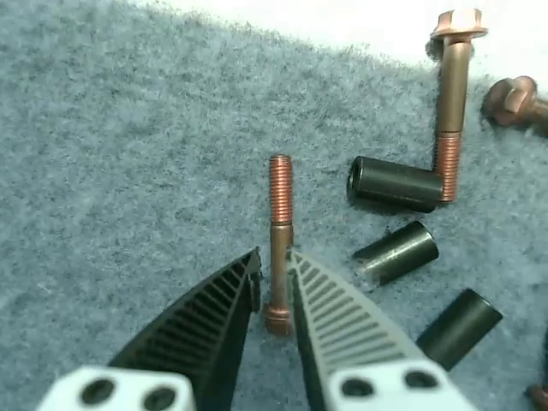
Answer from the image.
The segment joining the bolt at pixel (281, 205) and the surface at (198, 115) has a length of 5 centimetres.
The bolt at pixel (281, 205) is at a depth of 16 centimetres.
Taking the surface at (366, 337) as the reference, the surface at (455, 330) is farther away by 8 centimetres.
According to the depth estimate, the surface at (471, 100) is 16 centimetres from the camera.
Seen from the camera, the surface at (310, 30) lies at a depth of 15 centimetres.
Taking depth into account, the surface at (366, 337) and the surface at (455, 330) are 10 centimetres apart.
